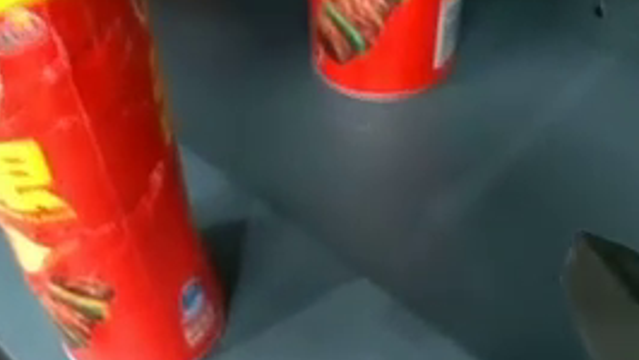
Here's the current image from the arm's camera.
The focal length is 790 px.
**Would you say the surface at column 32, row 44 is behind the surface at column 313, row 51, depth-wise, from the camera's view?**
No

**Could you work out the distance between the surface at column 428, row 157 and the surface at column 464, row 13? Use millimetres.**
A string stretched from the surface at column 428, row 157 to the surface at column 464, row 13 would measure 93 millimeters.

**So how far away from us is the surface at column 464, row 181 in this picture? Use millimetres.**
The surface at column 464, row 181 appears at a camera distance of 342 millimeters.

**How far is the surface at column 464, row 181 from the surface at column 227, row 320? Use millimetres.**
The direct distance between the surface at column 464, row 181 and the surface at column 227, row 320 works out to 117 millimeters.

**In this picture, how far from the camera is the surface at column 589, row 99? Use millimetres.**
The depth of the surface at column 589, row 99 is 365 millimeters.

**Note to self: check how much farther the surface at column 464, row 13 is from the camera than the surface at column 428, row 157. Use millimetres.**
Behind the surface at column 428, row 157, at a greater camera distance, sits the surface at column 464, row 13, by 54 millimeters.

